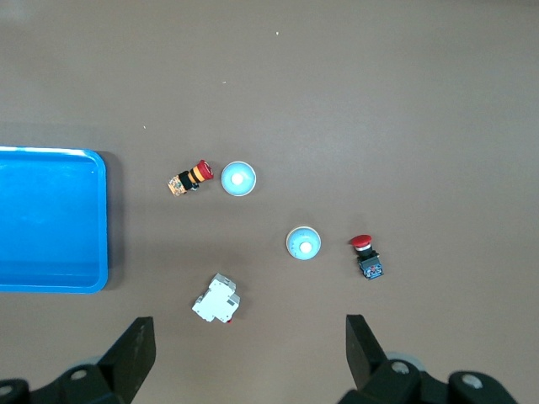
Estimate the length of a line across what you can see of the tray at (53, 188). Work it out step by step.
Physical size ≈ 26.1 cm
Opposite edges: (53, 148), (53, 292)
Apparent size = 292 - 148 = 144 px
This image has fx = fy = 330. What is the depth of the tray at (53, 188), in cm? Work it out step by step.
Depth = focal length × physical size / apparent size = 330 × 26.1 / 144 = 59.8 cm
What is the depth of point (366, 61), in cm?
58.9
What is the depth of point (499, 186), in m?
0.62
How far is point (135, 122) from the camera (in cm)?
59.3
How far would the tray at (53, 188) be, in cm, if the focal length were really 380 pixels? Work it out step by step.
Depth = focal length × physical size / apparent size = 380 × 26.1 / 144 = 68.9 cm
